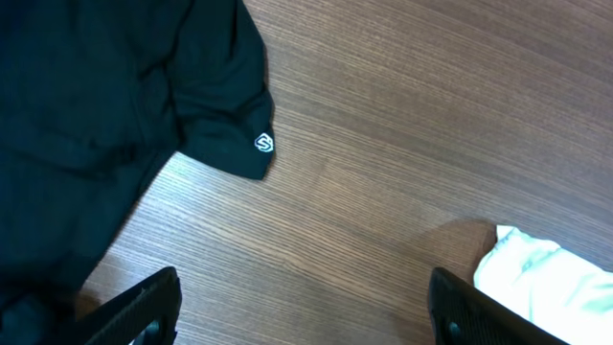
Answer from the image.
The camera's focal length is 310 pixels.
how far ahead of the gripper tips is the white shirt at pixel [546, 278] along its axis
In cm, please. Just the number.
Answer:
14.5
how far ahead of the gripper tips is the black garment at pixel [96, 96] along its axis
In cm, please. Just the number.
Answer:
16.9
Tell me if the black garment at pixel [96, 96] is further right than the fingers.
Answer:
Nope.
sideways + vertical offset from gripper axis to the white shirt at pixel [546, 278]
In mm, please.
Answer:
225 to the right, then 143 down
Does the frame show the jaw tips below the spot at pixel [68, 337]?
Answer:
Nope.
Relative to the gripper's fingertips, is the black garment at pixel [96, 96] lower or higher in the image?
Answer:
Higher.
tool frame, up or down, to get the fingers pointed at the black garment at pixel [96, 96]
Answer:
up
